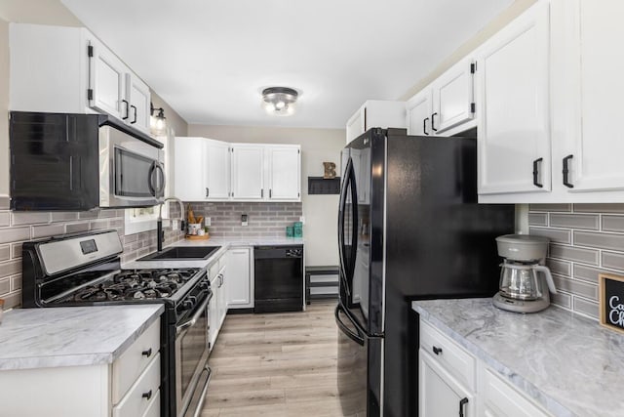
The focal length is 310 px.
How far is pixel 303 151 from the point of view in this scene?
4.48 metres

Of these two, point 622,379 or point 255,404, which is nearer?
point 622,379

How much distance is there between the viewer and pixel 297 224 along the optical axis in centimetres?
435

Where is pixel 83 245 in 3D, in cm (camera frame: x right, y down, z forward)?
(-129, 21, 174)

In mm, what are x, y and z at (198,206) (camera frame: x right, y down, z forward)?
(-1576, -27, 4262)

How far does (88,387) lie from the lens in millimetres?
1012

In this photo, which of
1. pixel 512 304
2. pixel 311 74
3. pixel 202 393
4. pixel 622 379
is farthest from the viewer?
pixel 311 74

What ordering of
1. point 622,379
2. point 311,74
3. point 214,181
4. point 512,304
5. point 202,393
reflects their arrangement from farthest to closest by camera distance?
point 214,181 → point 311,74 → point 202,393 → point 512,304 → point 622,379

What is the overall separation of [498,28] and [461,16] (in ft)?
0.81

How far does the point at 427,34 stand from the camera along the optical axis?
2033 millimetres

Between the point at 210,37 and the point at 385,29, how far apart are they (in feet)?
3.83

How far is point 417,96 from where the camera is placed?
2260 millimetres

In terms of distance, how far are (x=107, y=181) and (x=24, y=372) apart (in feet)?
2.58

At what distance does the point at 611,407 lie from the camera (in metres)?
0.74

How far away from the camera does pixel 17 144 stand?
1.39 metres

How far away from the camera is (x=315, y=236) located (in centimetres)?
452

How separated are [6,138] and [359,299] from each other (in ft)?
6.07

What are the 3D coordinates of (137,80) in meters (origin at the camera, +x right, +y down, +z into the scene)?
(-1.10, -0.81, 1.94)

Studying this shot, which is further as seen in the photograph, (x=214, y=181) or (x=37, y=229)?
(x=214, y=181)

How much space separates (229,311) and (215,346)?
0.85 m

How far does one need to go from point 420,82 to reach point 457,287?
195 cm

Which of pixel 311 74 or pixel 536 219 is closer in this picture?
pixel 536 219

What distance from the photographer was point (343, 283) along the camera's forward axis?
196 centimetres
